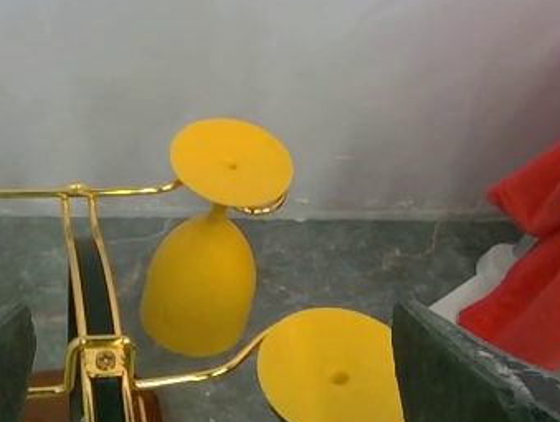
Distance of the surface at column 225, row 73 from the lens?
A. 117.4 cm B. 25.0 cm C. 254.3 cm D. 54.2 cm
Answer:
D. 54.2 cm
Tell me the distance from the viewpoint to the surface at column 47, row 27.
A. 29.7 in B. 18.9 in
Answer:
B. 18.9 in
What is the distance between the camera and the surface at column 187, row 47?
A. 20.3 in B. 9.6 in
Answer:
A. 20.3 in
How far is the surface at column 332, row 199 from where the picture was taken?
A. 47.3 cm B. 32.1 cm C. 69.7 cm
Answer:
C. 69.7 cm
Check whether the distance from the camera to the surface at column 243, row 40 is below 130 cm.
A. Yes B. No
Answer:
A. Yes
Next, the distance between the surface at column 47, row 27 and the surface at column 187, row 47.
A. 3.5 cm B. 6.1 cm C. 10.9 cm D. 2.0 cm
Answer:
C. 10.9 cm
